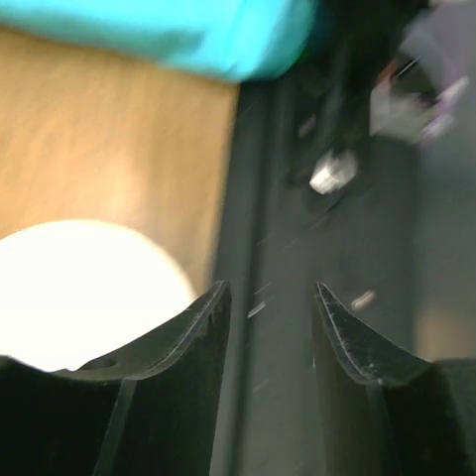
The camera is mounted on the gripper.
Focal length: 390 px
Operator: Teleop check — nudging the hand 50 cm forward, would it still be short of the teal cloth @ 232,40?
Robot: no
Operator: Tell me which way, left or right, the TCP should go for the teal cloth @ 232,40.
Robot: left
